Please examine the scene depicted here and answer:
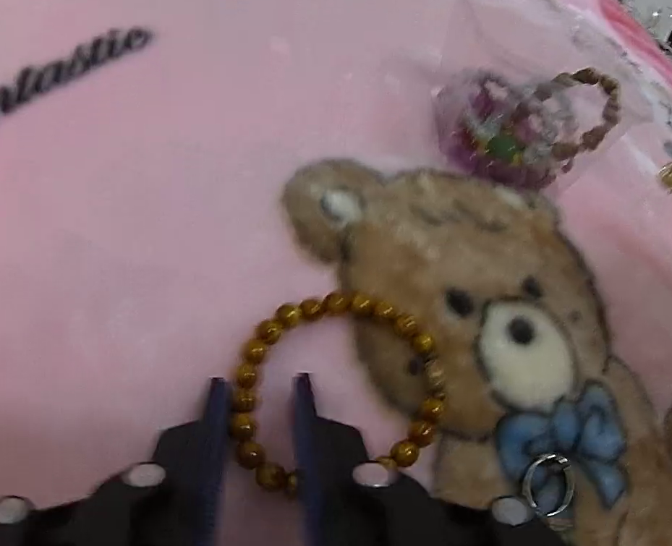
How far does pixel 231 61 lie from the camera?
8.08 inches

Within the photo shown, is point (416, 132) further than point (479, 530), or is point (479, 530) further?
point (416, 132)

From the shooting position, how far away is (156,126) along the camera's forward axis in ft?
0.56

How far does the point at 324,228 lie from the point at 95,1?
0.754 feet

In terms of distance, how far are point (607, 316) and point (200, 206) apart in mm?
172

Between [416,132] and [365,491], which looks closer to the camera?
[365,491]

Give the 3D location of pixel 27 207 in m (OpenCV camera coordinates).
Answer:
(-0.112, -0.026, 0.134)

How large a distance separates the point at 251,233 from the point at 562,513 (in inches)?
5.58

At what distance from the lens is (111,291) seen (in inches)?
4.94

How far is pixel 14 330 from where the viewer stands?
109 millimetres

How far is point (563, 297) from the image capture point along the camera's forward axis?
0.17 m

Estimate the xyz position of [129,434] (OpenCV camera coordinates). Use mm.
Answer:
(-53, 43, 102)

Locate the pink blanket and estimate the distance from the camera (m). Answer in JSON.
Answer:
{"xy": [54, 271], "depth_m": 0.124}

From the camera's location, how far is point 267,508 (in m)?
0.10

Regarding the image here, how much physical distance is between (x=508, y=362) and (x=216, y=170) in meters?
0.13

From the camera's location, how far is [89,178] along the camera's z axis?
148 mm

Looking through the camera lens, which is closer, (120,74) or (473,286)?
(473,286)

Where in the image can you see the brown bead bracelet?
(336, 387)

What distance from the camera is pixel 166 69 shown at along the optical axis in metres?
0.19
